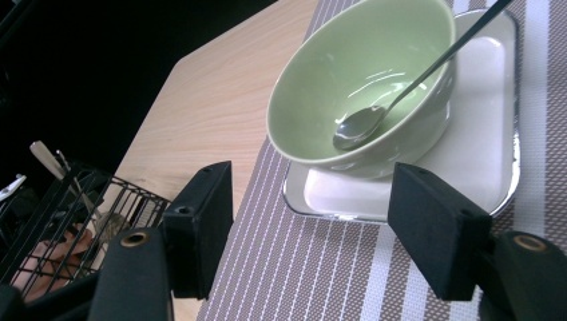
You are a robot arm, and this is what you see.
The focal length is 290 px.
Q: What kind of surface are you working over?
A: It's a light wooden surface partly covered by a striped grey and white woven mat.
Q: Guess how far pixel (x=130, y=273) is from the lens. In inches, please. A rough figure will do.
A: About 2in.
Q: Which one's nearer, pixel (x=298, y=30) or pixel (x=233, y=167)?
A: Pixel (x=233, y=167).
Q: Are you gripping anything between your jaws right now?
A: No, the jaws are open and empty.
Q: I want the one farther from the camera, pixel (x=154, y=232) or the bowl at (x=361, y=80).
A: The bowl at (x=361, y=80).
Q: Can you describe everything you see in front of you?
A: A light green bowl with a metal spoon in it sits tilted on a white tray with a shiny rim. The tray is on a striped grey and white mat over a light wooden surface. A black wire basket with some items in it is at the left, and the dark jaws of my gripper are in the foreground.
